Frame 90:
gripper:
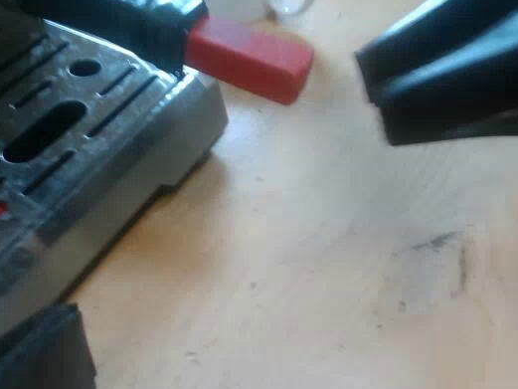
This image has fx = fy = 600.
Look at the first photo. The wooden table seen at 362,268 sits 14 inches from the camera.
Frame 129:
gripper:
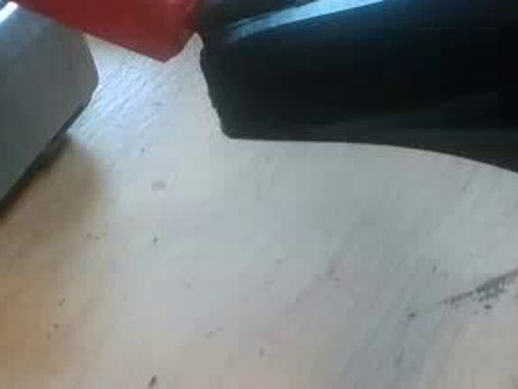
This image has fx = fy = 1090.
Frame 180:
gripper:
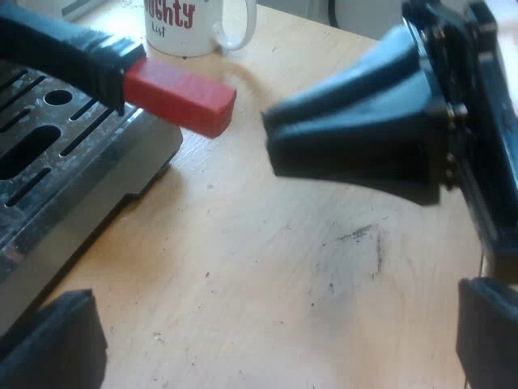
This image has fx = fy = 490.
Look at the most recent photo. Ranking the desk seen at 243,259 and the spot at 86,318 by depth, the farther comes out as the desk seen at 243,259.
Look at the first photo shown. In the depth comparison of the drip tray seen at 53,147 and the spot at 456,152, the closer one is the drip tray seen at 53,147.
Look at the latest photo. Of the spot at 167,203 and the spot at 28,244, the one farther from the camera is the spot at 167,203.
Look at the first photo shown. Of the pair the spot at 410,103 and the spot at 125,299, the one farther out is the spot at 125,299.
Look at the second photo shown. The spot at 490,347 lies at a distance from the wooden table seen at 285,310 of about 3 inches.
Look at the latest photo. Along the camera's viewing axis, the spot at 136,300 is 12 inches out.
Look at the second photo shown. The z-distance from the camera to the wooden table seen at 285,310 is 14 inches.
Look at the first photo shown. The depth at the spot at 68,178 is 12 inches.
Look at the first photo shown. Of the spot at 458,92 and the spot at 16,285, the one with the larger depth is the spot at 16,285.
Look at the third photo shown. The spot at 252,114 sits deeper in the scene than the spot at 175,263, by 5 inches.
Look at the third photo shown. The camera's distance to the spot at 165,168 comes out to 16 inches.
